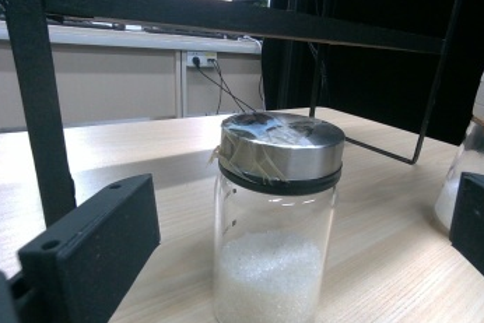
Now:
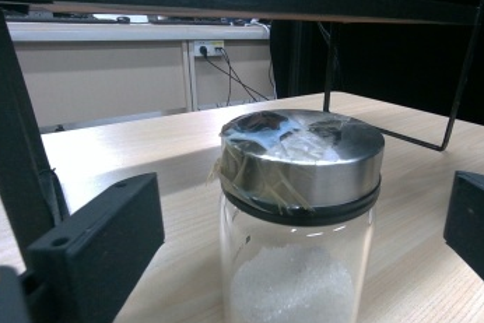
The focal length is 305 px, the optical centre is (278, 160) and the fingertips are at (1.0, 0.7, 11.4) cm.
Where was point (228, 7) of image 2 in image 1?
[230, 28]
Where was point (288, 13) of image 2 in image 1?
[280, 34]
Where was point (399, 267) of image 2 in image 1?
[363, 256]
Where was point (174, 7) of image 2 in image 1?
[185, 26]
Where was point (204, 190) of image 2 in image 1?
[195, 187]
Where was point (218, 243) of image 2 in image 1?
[210, 225]
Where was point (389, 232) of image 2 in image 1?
[358, 229]
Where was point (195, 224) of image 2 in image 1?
[187, 214]
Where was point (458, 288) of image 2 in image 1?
[411, 274]
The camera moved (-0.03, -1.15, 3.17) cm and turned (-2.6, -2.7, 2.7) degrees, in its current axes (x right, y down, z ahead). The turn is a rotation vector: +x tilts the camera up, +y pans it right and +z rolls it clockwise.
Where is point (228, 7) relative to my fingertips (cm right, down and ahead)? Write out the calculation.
Match in image 1: (230, 28)
Lens distortion: small
With the camera's turn undone = (230, 28) rotated by (2.6, 2.7, -2.7) degrees = (237, 14)
Parallax in x = 237 - 228 = 9 px, too small to triangulate
Estimated depth ≈ 15.7 cm
Right of the camera = (x - centre x) · depth / focal length = (228 - 278) · 15.7 / 305 = -2.6 cm
Down from the camera = (y - centre y) · depth / focal length = (7 - 160) · 15.7 / 305 = -7.9 cm
From the fingertips = (right, down, depth) - fingertips = (-2.6, -7.9, 15.7) - (1.0, 0.7, 11.4) = (-3.6, -8.6, 4.3) cm
Between the fingers? no
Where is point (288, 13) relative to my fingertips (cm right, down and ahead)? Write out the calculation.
Match in image 1: (280, 34)
Lens distortion: small
With the camera's turn undone = (280, 34) rotated by (2.6, 2.7, -2.7) degrees = (288, 17)
Parallax in y = 17 - 13 = 4 px, too small to triangulate
Estimated depth ≈ 18.2 cm
Right of the camera = (x - centre x) · depth / focal length = (288 - 278) · 18.2 / 305 = 0.6 cm
Down from the camera = (y - centre y) · depth / focal length = (13 - 160) · 18.2 / 305 = -8.8 cm
From the fingertips = (right, down, depth) - fingertips = (0.6, -8.8, 18.2) - (1.0, 0.7, 11.4) = (-0.4, -9.5, 6.8) cm
Between the fingers? no
